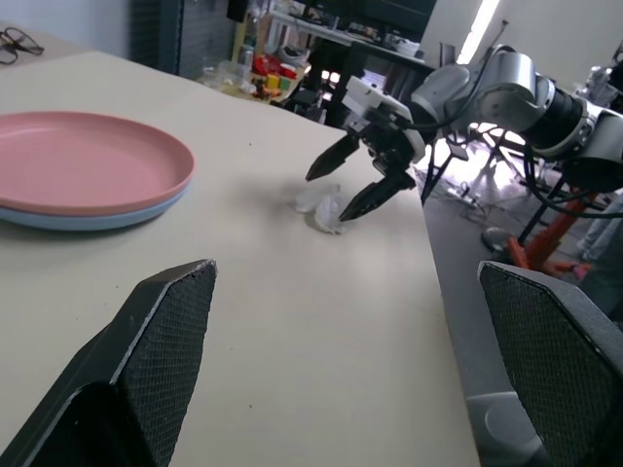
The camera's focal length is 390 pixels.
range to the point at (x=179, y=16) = 1002 millimetres
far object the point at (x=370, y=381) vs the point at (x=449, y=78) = the point at (x=449, y=78)
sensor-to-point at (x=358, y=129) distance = 376 millimetres
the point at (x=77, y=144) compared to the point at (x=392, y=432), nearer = the point at (x=392, y=432)
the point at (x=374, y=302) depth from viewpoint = 325 millimetres
